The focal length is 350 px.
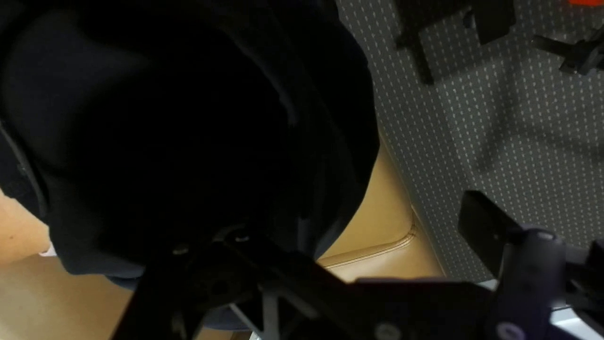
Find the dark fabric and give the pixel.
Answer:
(302, 156)

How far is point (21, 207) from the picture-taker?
18.5 centimetres

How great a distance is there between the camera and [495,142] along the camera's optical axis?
3.999 ft

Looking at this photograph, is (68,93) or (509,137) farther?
(509,137)

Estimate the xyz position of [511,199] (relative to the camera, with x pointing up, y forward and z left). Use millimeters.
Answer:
(-113, 1338, -800)

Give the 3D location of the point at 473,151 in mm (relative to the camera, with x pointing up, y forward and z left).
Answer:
(70, 1248, -607)

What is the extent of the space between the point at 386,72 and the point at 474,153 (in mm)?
447

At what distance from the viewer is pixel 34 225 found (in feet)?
0.63

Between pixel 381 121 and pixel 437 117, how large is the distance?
0.19 metres

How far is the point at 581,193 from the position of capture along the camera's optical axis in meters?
1.30

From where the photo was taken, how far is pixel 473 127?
119.7 centimetres

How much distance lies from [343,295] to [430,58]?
3.770ft

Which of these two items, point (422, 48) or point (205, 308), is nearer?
point (205, 308)

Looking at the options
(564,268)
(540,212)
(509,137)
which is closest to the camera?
(564,268)

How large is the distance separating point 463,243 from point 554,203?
368 millimetres

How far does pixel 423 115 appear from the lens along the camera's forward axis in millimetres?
1193

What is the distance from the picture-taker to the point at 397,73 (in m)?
1.13

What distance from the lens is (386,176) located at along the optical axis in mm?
841
